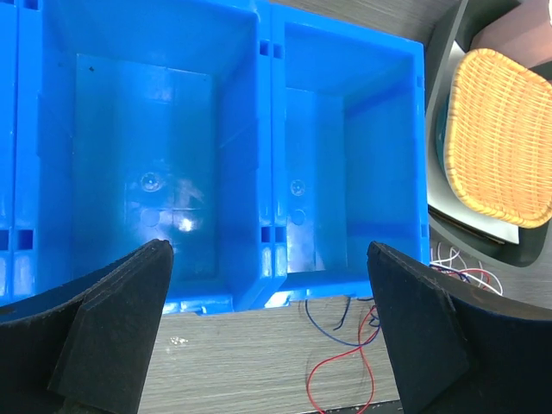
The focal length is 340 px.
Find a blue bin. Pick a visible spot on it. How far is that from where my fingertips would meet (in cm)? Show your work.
Where the fingertips would meet: pixel (269, 250), depth: about 14.9 cm
Blue bin: pixel (349, 138), depth: about 38.0 cm
Ahead = object depth - fingertip depth = 38.0 - 14.9 = 23.1 cm
Right of the fingertips: about 8.5 cm
Down from the fingertips: about -9.7 cm
Distance = sqrt(ahead^2 + right^2 + down^2) = sqrt(23.1^2 + 8.5^2 + (-9.7)^2) = 26.5 cm
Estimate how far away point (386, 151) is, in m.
0.328
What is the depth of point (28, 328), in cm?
6.2
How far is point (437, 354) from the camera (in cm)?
8.7
